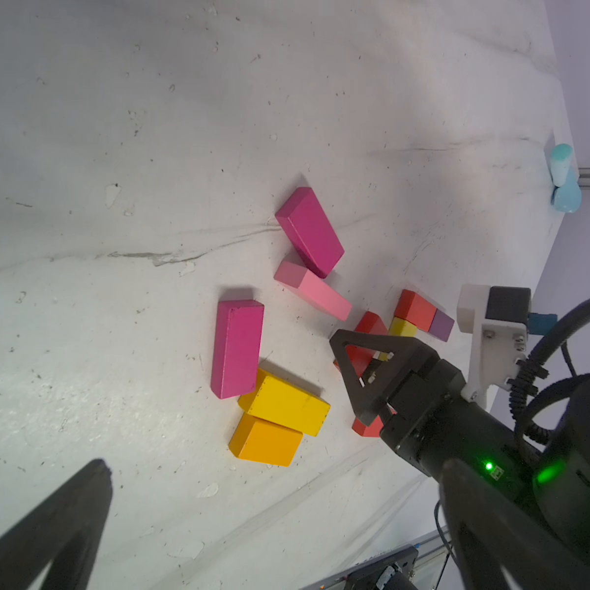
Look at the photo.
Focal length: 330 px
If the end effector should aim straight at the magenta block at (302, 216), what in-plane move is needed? The move is 16 mm to the right and 28 mm up.
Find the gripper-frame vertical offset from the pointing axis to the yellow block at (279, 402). In the gripper frame, the vertical correction needed to align with the yellow block at (279, 402) is 99 mm down.
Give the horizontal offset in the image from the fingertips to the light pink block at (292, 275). Close to 9 mm to the right.
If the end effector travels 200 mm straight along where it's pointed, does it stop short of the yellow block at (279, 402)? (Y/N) N
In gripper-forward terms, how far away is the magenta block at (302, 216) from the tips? It's 163 mm.
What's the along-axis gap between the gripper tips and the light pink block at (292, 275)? That'd be 148 mm.
